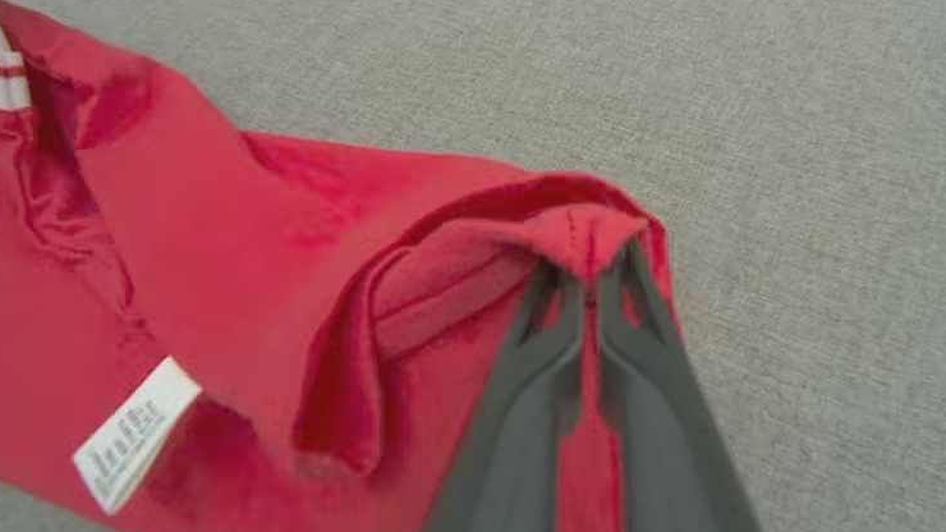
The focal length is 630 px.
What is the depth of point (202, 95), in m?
0.233
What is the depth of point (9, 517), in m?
0.180
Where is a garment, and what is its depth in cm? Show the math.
Pixel: (28, 230)
Edges: (9, 482), (196, 89)
Size in pixels = √((196 − 9)² + (482 − 89)²) = 435 px
True size ≈ 13.7 cm
Distance = focal length × true size ÷ size in pixels = 630 × 13.7 ÷ 435 = 19.8 cm
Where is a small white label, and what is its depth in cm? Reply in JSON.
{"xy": [113, 458], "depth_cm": 14.7}
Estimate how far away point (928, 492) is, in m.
0.158
